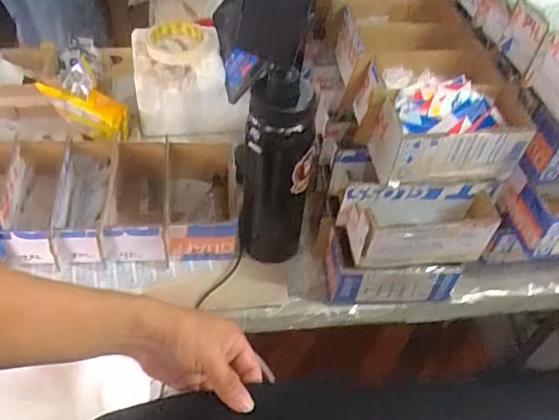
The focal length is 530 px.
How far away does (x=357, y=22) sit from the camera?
690 millimetres

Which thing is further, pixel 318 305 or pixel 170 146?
pixel 170 146

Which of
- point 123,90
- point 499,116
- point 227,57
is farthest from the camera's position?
point 123,90

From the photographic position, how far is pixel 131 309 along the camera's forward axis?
1.483 ft

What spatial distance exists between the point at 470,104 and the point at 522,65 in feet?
0.255

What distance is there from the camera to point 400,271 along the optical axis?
2.089ft

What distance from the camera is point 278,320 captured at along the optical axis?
0.683m

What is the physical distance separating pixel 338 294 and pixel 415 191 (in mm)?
155

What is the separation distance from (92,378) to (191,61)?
57.7 centimetres

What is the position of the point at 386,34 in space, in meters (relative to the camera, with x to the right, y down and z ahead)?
(0.140, -0.231, 0.705)

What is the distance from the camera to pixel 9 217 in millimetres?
689

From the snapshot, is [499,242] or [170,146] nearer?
[499,242]

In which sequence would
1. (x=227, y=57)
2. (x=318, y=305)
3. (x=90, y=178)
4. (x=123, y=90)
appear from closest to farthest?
1. (x=318, y=305)
2. (x=90, y=178)
3. (x=227, y=57)
4. (x=123, y=90)

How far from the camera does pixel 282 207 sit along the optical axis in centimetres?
73.3

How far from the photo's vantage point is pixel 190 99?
840 mm

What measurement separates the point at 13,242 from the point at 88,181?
0.500 feet

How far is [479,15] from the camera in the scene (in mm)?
682

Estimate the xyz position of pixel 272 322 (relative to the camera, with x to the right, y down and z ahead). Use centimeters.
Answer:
(-1.0, 14.6, 68.5)

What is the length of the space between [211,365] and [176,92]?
0.499 m

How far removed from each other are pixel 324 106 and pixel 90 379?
2.073 feet

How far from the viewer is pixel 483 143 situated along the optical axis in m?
0.568

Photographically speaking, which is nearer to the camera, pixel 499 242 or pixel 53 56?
pixel 499 242

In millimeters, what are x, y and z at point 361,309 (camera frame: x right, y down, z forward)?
(106, 129, 682)
